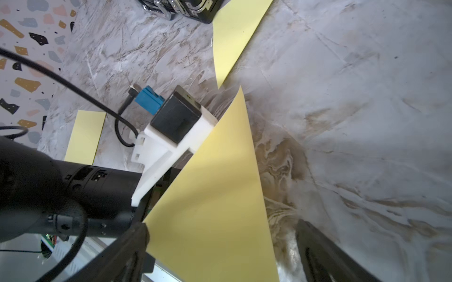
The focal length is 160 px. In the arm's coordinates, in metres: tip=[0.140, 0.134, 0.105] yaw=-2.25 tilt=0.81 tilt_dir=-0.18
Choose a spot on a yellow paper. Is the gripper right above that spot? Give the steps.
Yellow paper: pixel (82, 147)
Spot straight below the gripper: (262, 206)
Gap right in the image: about -0.429 m
Gap up in the image: about 0.095 m
Image right, in the arm's axes = (cos(yaw), sin(yaw)) = (cos(-2.25), sin(-2.25)) = (-0.628, -0.778)
Image up, in the arm's axes = (-sin(yaw), cos(yaw)) = (0.778, -0.628)
Move = gap right * image right + gap up * image up = -0.429 * (-0.628, -0.778) + 0.095 * (0.778, -0.628) = (0.343, 0.274) m
Target = tip + move = (0.140, 0.134) + (0.343, 0.274) = (0.483, 0.408) m
Length of the move = sqrt(0.343^2 + 0.274^2) = 0.439 m
Lined up (within 0.02 m)? 0.439 >= 0.02, so no
